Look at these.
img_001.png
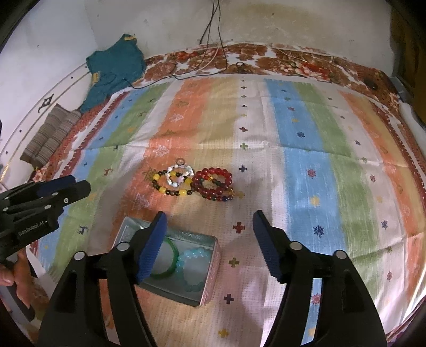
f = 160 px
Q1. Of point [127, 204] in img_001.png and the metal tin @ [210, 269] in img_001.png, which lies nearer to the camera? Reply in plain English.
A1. The metal tin @ [210, 269] in img_001.png is in front.

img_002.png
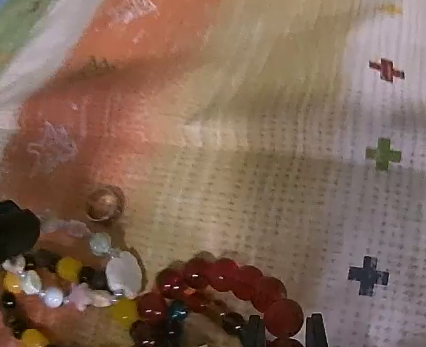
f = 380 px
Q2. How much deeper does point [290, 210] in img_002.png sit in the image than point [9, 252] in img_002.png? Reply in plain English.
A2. Roughly 2.9 centimeters farther from the camera.

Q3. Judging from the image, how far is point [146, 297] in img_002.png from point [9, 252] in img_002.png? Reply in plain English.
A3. It's about 6.2 centimeters.

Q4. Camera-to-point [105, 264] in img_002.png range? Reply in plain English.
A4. It's about 17.3 centimeters away.

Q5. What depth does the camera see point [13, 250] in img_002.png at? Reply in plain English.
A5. Somewhere near 13.2 centimeters.

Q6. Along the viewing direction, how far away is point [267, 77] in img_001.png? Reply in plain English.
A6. It's roughly 54.5 centimeters from the lens.

